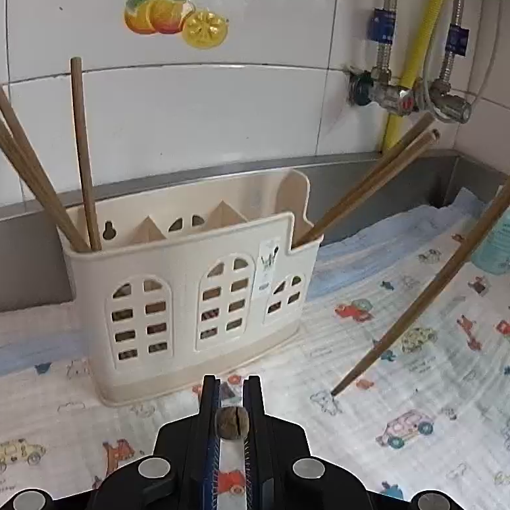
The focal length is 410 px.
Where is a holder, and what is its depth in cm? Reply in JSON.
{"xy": [193, 287], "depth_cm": 26.2}
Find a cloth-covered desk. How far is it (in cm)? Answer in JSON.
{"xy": [460, 387], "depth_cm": 33.2}
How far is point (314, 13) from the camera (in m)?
0.353
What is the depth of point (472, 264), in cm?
51.2
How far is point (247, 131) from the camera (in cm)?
40.4
